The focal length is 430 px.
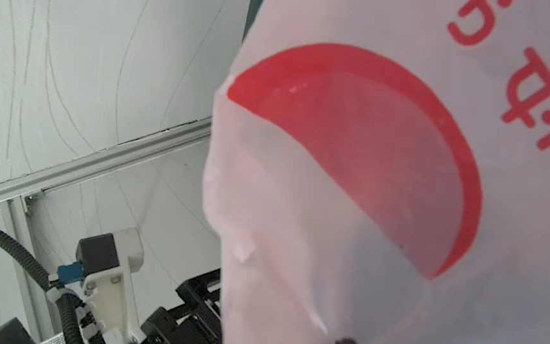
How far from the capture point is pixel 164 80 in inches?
29.56

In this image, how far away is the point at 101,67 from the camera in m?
0.66

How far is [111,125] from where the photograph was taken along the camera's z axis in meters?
0.80

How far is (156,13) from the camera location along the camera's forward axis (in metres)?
0.60

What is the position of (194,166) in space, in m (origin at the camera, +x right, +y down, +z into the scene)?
(-0.159, -0.016, 0.917)

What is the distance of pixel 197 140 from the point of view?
933 millimetres

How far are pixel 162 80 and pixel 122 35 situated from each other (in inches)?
5.55

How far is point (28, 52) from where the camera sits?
22.32 inches

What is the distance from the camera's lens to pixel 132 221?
2.802 ft

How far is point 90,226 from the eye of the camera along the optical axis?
840mm

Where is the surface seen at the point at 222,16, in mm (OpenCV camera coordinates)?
(-80, -234, 675)

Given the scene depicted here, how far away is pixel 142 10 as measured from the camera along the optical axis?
59.0 centimetres

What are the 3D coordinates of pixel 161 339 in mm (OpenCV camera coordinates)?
(-83, 116, 353)
